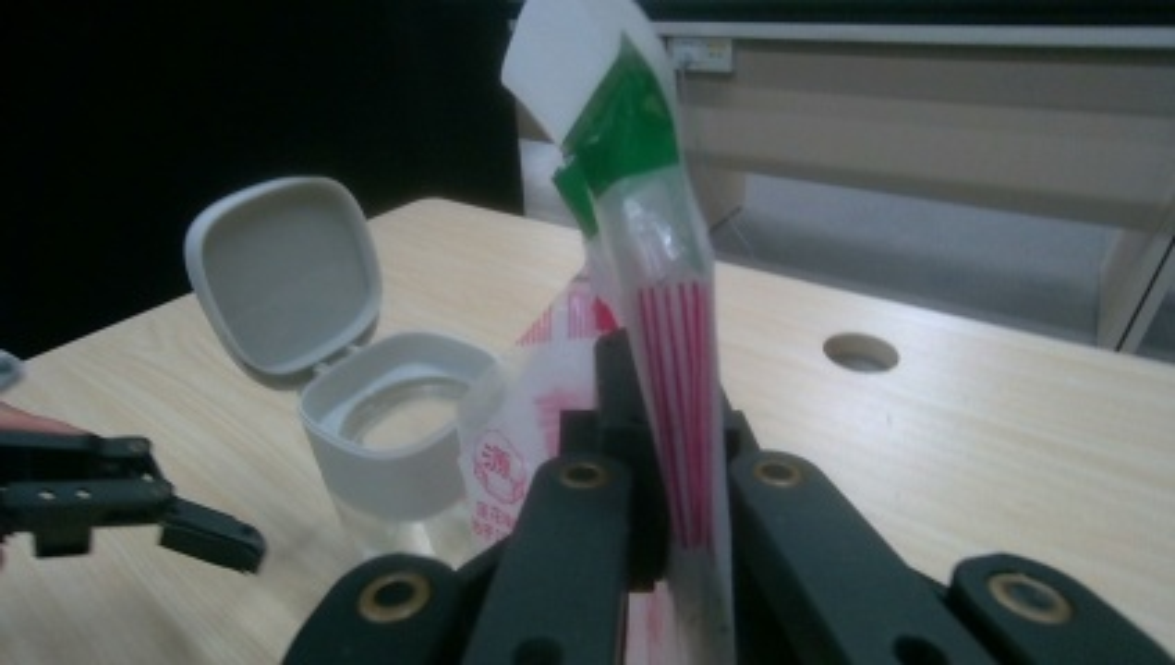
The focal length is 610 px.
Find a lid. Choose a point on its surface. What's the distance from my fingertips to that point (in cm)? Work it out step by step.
Where the fingertips would meet: pixel (634, 368), depth ≈ 11.2 cm
Lid: pixel (278, 253), depth ≈ 24.3 cm
Ahead = object depth − fingertip depth = 24.3 − 11.2 = 13.1 cm
Right of the fingertips ≈ -13.3 cm
Down from the fingertips ≈ -3.9 cm
Distance = √(ahead² + right² + down²) = √(13.1² + (-13.3)² + (-3.9)²) = 19.1 cm
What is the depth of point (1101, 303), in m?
1.57
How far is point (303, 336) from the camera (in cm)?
26.1
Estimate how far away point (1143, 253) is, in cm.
130.9
